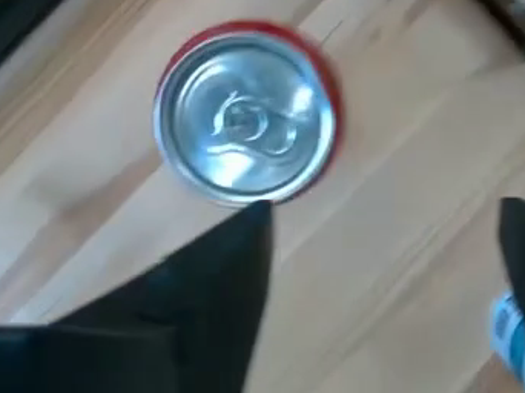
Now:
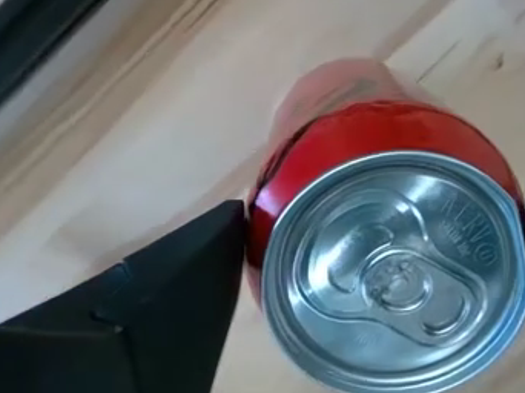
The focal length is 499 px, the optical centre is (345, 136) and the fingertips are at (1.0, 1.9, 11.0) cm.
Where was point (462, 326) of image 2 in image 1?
[291, 148]
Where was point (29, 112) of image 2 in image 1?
[5, 89]
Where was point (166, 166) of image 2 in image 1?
[115, 128]
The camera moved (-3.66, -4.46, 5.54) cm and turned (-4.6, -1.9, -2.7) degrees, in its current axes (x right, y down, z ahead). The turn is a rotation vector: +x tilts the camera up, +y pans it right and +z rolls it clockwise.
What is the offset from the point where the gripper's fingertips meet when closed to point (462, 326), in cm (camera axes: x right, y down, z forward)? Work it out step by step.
Match in image 1: (291, 148)
Lens distortion: small
Corrected for the turn = (291, 148) rotated by (4.6, 1.9, 2.7) degrees = (308, 106)
Shift in y = 106 − 326 = -220 px
Pixels from centre = 106 − 136 = -30 px
Depth = (focal length × move down − pixels from centre × move ahead) / shift = (499 × (-4.46) − (-30) × 5.54) / (-220) = (-2225.54 − (-166.2)) / (-220) = -2059.34 / (-220) = 9.4 cm
Right of the camera = (x − centre x) × depth / focal length = (462 − 345) × 9.4 / 499 = 2.2 cm
Down from the camera = (y − centre y) × depth / focal length = (326 − 136) × 9.4 / 499 = 3.6 cm
From the fingertips = (right, down, depth) − fingertips = (2.2, 3.6, 9.4) − (1.0, 1.9, 11.0) = (1.2, 1.7, -1.6) cm
Would closing now pinch that exact spot? maybe
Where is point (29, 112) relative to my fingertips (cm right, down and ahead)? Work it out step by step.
Match in image 1: (5, 89)
Lens distortion: small
Corrected for the turn = (5, 89) rotated by (4.6, 1.9, 2.7) degrees = (28, 34)
Shift in y = 34 − 112 = -78 px
Pixels from centre = 34 − 136 = -102 px
Depth = (focal length × move down − pixels from centre × move ahead) / shift = (499 × (-4.46) − (-102) × 5.54) / (-78) = (-2225.54 − (-565.08)) / (-78) = -1660.46 / (-78) = 21.3 cm
Right of the camera = (x − centre x) × depth / focal length = (29 − 345) × 21.3 / 499 = -13.5 cm
Down from the camera = (y − centre y) × depth / focal length = (112 − 136) × 21.3 / 499 = -1.0 cm
From the fingertips = (right, down, depth) − fingertips = (-13.5, -1.0, 21.3) − (1.0, 1.9, 11.0) = (-14.5, -2.9, 10.3) cm
Would closing now pinch that exact spot? no
